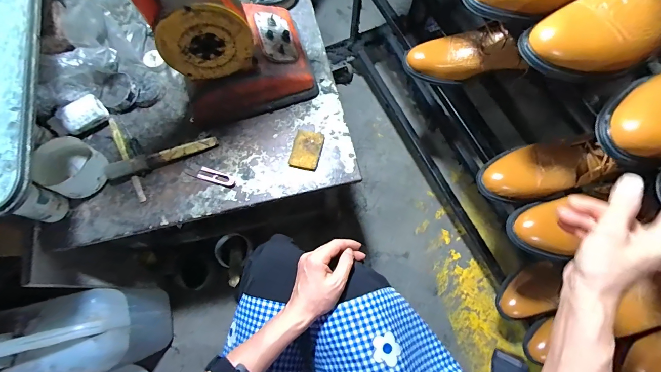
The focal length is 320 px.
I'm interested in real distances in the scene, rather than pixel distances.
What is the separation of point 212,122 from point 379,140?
1.855 feet

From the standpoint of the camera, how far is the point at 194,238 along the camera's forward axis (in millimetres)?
797

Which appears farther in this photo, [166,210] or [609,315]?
[166,210]

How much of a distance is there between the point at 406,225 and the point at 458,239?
5.96 inches

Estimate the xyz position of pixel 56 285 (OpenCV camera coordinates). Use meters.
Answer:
(-0.459, 0.167, 0.535)

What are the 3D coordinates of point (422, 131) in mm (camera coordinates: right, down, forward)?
(301, -179, 1041)

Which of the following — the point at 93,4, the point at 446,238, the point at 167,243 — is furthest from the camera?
the point at 446,238

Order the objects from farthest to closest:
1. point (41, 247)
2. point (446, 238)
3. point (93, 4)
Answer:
point (446, 238)
point (93, 4)
point (41, 247)

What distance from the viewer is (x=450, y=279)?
0.879 m

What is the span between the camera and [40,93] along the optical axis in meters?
0.496

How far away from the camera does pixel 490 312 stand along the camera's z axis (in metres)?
0.851

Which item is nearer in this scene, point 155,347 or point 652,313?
point 652,313

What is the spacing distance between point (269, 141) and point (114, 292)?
0.443 meters

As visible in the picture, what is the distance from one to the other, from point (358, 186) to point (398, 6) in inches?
21.48

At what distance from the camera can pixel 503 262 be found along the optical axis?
0.881m

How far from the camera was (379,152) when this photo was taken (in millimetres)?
1022

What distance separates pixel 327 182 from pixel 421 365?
0.314m

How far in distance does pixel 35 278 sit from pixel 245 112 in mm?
429

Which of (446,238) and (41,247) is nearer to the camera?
(41,247)

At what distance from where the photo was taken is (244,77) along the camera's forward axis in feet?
1.786

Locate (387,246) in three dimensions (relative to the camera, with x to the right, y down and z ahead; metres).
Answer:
(0.163, 0.171, 0.903)

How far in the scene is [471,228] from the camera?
2.659ft

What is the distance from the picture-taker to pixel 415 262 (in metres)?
0.892
